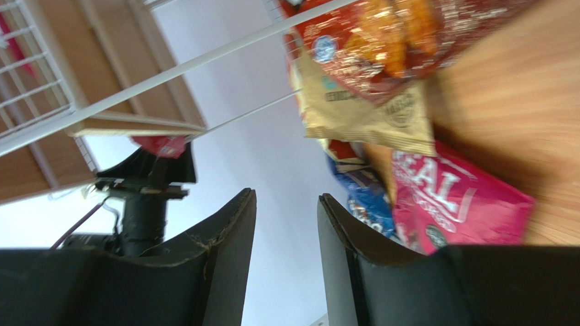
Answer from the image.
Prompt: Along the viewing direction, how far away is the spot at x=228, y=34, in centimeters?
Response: Roughly 74.6cm.

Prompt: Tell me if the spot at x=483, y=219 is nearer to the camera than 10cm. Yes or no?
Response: No

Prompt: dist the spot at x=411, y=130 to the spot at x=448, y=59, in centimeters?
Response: My estimate is 8.9cm.

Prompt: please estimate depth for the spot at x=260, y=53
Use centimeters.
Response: The camera is 75.3cm from the spot at x=260, y=53.

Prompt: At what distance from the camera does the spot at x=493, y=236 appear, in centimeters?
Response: The spot at x=493, y=236 sits about 25.3cm away.

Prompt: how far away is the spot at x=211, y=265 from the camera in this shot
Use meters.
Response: Estimated at 0.070m.

